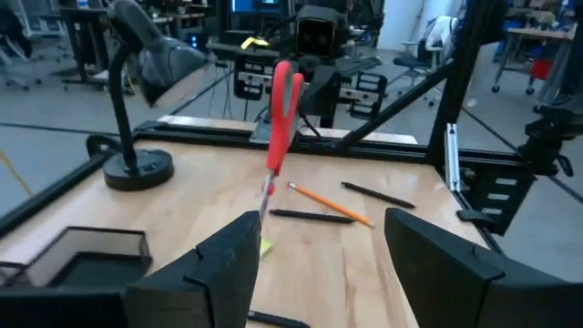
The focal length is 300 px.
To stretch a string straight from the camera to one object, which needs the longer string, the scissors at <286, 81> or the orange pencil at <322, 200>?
the orange pencil
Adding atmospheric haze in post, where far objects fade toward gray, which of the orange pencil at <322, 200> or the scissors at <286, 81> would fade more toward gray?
the orange pencil
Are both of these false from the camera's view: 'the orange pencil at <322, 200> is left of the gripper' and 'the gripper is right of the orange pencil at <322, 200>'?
yes
